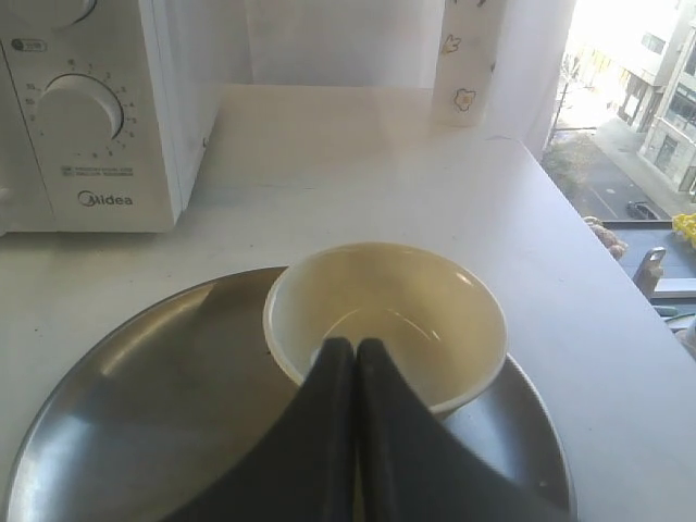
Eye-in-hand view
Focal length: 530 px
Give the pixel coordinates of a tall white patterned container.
<470, 61>
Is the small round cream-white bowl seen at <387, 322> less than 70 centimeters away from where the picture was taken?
Yes
